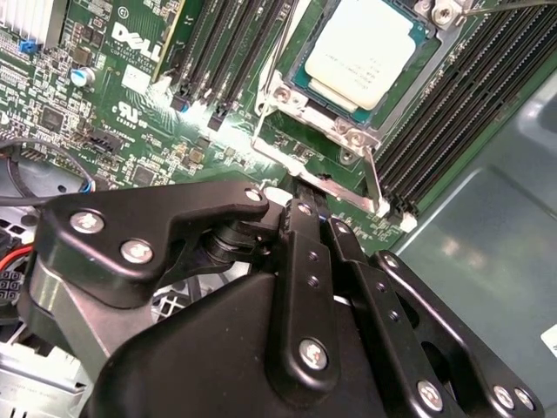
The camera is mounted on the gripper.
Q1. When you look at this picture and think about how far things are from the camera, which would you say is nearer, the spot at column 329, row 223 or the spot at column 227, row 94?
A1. The spot at column 329, row 223.

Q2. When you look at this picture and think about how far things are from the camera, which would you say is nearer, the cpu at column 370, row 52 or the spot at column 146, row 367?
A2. The spot at column 146, row 367.

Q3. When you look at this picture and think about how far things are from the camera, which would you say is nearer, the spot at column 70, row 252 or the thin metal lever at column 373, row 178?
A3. The spot at column 70, row 252.

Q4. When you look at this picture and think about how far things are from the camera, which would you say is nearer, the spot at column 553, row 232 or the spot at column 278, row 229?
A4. The spot at column 278, row 229.

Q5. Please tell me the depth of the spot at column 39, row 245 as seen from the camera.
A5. About 0.068 metres.

